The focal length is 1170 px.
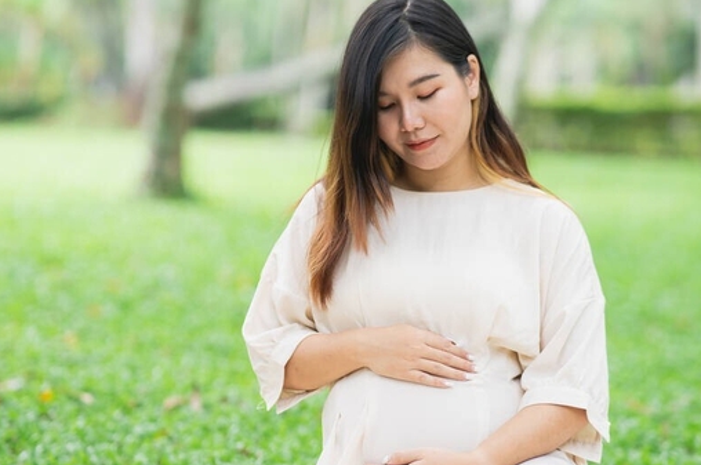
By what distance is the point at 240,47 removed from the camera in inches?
1692

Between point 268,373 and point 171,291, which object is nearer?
point 268,373

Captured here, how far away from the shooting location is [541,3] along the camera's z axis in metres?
18.4

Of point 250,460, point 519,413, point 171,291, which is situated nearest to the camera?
point 519,413

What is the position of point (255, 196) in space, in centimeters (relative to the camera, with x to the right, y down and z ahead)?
(-125, -47, 1543)

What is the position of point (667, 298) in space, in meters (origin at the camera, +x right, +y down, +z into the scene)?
(2.67, 0.56, 9.90)

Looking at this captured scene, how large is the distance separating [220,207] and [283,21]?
26887 mm

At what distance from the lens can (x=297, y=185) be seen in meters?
17.5

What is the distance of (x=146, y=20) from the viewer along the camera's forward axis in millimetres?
33008

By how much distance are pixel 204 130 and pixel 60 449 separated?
2953 cm

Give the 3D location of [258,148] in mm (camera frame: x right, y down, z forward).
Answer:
(-1969, -1806, 25117)

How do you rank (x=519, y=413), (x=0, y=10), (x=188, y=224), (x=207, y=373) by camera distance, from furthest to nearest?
(x=0, y=10)
(x=188, y=224)
(x=207, y=373)
(x=519, y=413)

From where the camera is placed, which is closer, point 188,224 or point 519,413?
point 519,413

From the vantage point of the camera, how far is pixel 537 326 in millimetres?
2660

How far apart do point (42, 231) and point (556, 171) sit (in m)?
11.9

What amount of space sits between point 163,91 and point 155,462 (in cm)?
973

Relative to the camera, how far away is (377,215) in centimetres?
274

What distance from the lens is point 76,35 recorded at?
4043 cm

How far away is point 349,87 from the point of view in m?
2.63

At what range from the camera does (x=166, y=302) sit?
27.4 feet

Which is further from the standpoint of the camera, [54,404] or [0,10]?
[0,10]

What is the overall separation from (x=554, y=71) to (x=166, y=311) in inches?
1751

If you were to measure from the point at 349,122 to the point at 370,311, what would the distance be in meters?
0.44
